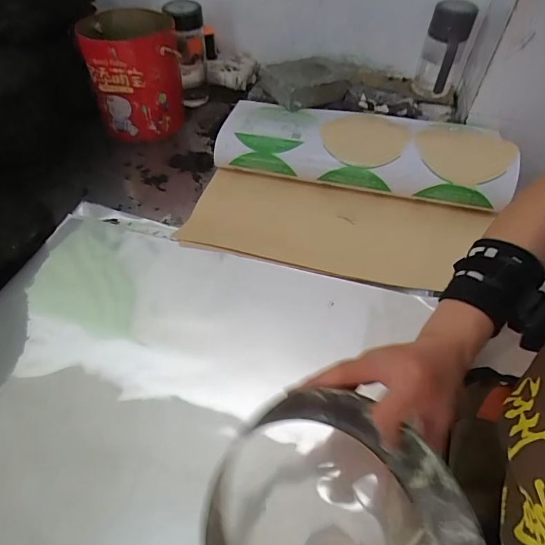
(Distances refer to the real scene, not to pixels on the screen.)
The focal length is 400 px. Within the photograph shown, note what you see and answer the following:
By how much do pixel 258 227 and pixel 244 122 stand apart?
0.22 meters

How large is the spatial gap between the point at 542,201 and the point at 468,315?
0.14m

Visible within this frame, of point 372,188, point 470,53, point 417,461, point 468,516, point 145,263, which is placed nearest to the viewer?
point 468,516

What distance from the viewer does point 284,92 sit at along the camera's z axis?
2.589ft

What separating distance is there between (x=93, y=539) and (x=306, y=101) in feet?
2.61

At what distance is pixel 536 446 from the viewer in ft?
0.81

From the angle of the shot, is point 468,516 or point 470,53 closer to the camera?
point 468,516

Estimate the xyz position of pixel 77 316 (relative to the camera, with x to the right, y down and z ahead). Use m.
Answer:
(-0.265, 0.060, 0.536)

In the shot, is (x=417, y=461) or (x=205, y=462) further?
(x=205, y=462)

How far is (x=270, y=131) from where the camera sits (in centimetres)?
71.8

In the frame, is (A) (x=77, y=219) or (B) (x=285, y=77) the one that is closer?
(A) (x=77, y=219)

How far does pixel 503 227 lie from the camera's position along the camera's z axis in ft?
1.37

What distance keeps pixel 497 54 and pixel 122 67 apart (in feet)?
2.10

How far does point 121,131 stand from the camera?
79.3cm

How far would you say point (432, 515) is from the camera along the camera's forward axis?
30.7 cm

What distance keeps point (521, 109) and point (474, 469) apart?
0.67 m

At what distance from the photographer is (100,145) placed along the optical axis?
75.5cm

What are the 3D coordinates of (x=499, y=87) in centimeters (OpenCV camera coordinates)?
(40.2, -32.7, 73.6)

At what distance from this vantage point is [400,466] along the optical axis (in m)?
0.33

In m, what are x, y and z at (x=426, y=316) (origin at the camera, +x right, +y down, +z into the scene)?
(0.198, 0.057, 0.525)

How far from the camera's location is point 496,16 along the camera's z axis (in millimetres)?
847

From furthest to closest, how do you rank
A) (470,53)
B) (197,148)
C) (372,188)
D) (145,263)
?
1. (470,53)
2. (197,148)
3. (372,188)
4. (145,263)

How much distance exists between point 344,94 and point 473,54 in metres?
0.28
